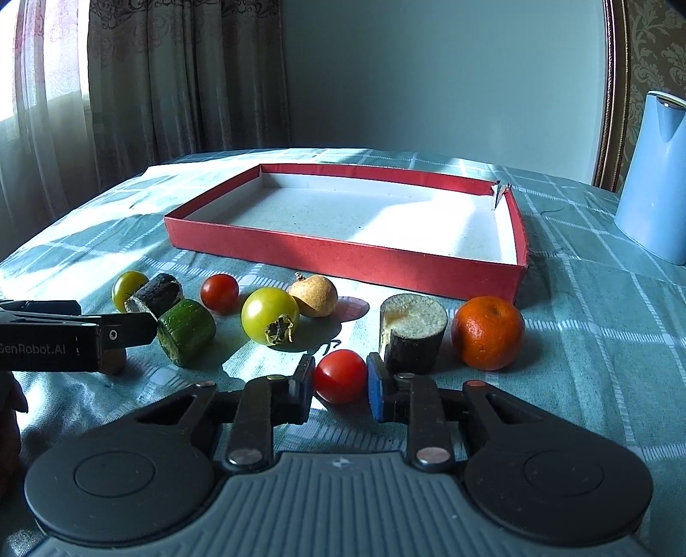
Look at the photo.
### For the point at 369,337 and the point at 103,157, which is farther from the camera?
The point at 103,157

### Which sits further from the lens, the point at 248,231 or the point at 252,196?
The point at 252,196

### Along the viewing direction, how far away is the point at 594,294 in centimetres?
21.0cm

### depth of the point at 366,412
Give it in centimetres.
14.4cm

### Is the gap between the camera and the point at 393,323 smaller than 7cm?
No

